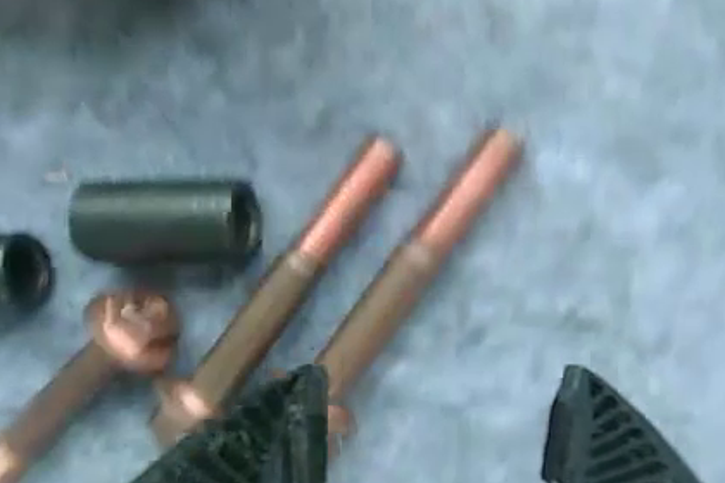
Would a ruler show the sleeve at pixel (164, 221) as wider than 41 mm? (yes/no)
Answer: No.
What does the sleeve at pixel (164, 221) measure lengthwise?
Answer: Around 3.7 cm, longest side.
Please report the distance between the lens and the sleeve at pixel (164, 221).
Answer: It's about 14.8 cm away.
